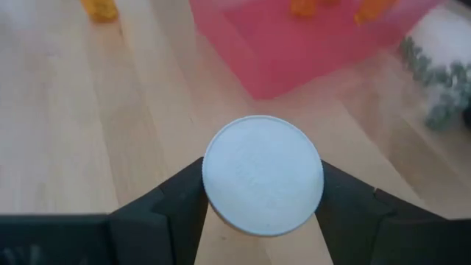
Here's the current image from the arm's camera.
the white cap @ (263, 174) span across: 0.045 m
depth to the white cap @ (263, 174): 0.089 m
